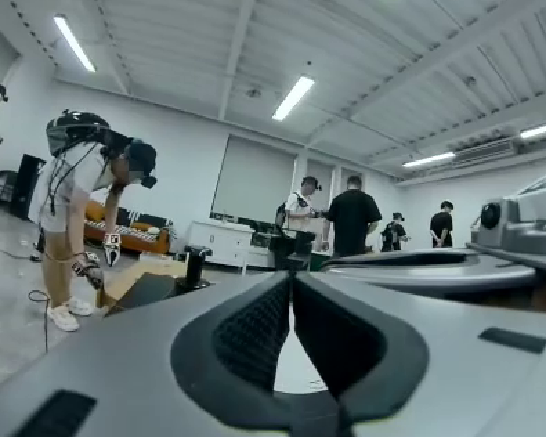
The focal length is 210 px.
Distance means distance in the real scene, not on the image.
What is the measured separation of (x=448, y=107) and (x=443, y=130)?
2.438 feet

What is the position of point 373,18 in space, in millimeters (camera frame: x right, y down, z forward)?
(953, -1828, 1257)

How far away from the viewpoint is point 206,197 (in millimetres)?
3845

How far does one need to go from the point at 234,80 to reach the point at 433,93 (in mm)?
2871

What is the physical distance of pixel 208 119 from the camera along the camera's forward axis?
377.7 centimetres

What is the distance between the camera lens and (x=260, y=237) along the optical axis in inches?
166.55

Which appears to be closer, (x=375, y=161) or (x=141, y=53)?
(x=141, y=53)

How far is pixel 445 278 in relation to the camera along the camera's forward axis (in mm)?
69

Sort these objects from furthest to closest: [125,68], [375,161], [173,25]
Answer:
[375,161] → [125,68] → [173,25]

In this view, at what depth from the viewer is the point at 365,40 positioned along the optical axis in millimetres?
1544

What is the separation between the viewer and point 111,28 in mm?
1633

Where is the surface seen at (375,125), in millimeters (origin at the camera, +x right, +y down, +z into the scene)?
(1772, -1552, 3091)

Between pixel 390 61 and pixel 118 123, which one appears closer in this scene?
pixel 390 61

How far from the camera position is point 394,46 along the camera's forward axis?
1.508 metres

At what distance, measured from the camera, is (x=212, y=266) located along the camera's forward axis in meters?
3.627

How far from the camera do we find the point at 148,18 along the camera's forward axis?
153.4cm

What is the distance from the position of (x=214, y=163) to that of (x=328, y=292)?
13.432ft

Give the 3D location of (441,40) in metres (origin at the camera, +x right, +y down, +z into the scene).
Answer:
(1.720, -1.695, 1.226)

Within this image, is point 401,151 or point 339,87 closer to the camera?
point 339,87

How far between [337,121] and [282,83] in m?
1.158

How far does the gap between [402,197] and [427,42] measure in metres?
3.888

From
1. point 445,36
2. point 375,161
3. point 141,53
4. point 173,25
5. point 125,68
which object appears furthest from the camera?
point 375,161

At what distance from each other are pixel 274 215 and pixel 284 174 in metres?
0.888
